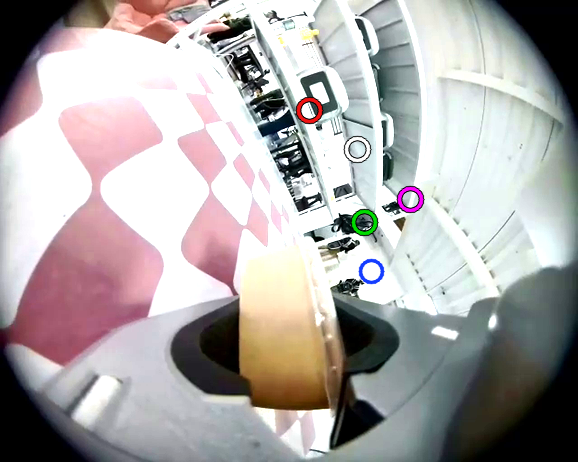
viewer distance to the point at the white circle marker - 124cm
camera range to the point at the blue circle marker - 497cm
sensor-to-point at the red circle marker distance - 64cm
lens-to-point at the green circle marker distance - 152cm
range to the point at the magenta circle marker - 128cm
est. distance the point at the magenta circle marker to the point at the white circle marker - 88cm
